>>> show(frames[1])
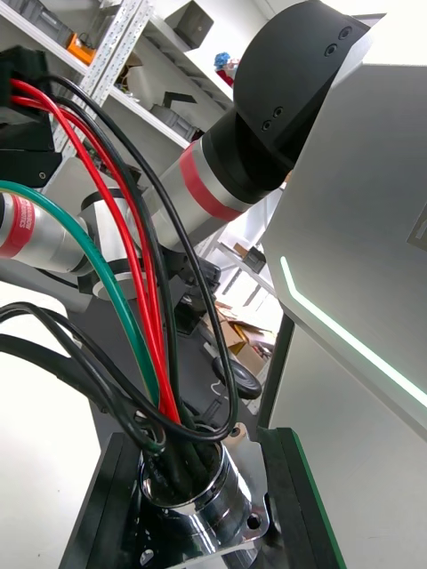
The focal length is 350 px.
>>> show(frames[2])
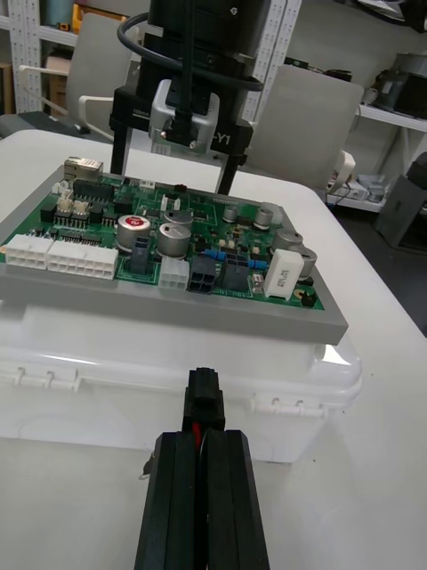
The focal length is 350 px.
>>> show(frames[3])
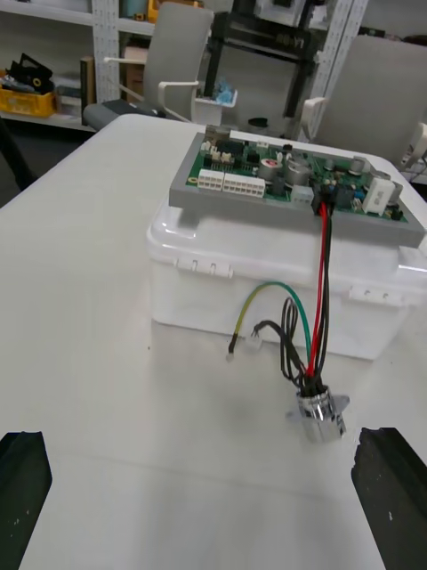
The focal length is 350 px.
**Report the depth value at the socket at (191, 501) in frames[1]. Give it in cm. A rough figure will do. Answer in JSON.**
{"value_cm": 8}

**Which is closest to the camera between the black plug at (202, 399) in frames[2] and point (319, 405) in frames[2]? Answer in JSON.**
{"value": "black plug at (202, 399) in frames[2]"}

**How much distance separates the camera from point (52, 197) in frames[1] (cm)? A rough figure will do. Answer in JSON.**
{"value_cm": 175}

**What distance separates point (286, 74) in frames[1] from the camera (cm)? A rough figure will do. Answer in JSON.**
{"value_cm": 25}

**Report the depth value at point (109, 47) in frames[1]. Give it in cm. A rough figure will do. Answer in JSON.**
{"value_cm": 203}

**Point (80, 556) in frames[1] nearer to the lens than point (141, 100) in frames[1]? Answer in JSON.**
{"value": true}

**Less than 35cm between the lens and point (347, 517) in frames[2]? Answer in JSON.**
{"value": true}

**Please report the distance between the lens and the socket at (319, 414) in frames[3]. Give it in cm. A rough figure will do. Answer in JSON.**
{"value_cm": 22}

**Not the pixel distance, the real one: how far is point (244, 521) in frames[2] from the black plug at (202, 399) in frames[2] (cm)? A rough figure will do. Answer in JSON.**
{"value_cm": 4}

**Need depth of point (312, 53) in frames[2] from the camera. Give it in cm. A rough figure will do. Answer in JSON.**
{"value_cm": 248}

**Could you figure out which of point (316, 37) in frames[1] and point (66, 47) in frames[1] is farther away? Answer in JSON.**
{"value": "point (66, 47) in frames[1]"}

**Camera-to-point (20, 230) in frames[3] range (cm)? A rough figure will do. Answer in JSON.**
{"value_cm": 45}

